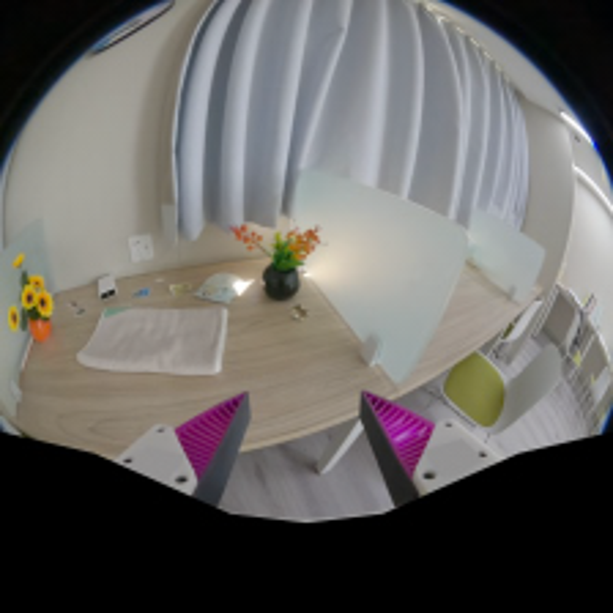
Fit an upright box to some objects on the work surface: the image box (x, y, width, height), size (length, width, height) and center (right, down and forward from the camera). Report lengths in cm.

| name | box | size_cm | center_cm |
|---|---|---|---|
| white towel | [77, 306, 150, 69] | [42.3, 17.8, 2.8] | [-37.5, 7.4, 43.4] |

